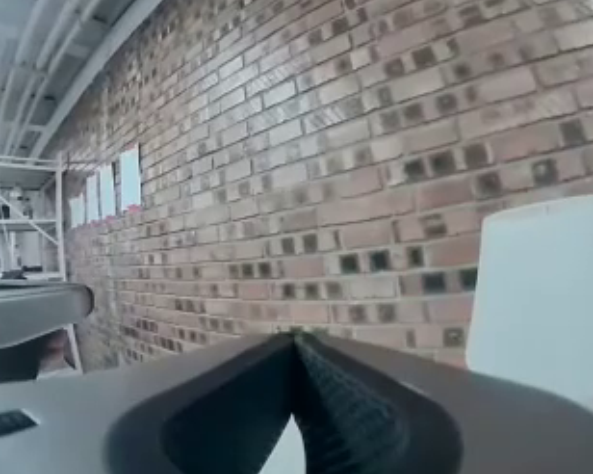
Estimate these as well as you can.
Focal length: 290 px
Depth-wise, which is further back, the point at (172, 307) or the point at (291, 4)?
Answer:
Probably the point at (172, 307).
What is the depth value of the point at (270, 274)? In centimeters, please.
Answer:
Its depth is about 80 cm.
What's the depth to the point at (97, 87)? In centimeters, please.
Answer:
I'd estimate 146 cm.
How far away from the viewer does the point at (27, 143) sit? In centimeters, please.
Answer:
About 271 cm from the camera.
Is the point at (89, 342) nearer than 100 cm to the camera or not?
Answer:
No.
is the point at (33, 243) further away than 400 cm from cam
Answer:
No.
